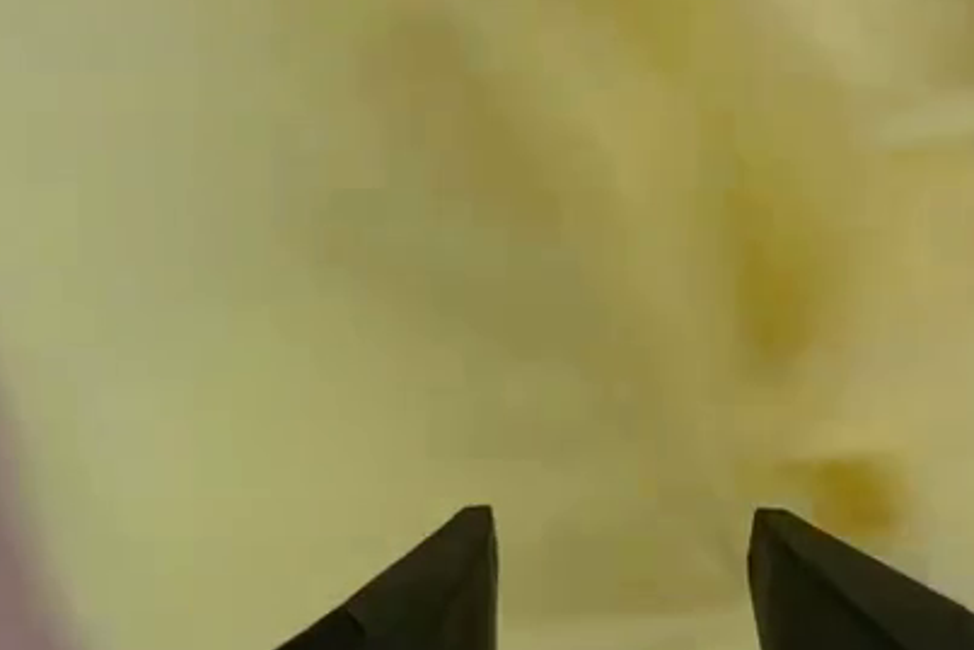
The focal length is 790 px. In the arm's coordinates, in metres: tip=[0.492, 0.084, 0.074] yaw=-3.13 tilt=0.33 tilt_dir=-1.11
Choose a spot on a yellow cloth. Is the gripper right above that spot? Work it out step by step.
Yellow cloth: at (624, 247)
Going straight down, the gripper lands at: (638, 459)
Gap right in the image ≈ -0.003 m
Gap up in the image ≈ 0.047 m
Image right, in the arm's axes = (cos(yaw), sin(yaw)) = (cos(-3.13), sin(-3.13)) = (-1.000, -0.012)
Image up, in the arm's axes = (-sin(yaw), cos(yaw)) = (0.012, -1.000)
Move = gap right × image right + gap up × image up = -0.003 × (-1.000, -0.012) + 0.047 × (0.012, -1.000) = (0.004, -0.047) m
New position = tip + move = (0.492, 0.084) + (0.004, -0.047) = (0.496, 0.037) m
Length of the move = √(0.004² + (-0.047)²) = 0.047 m
Lined up (within 0.02 m)? 0.047 ≥ 0.02, so no
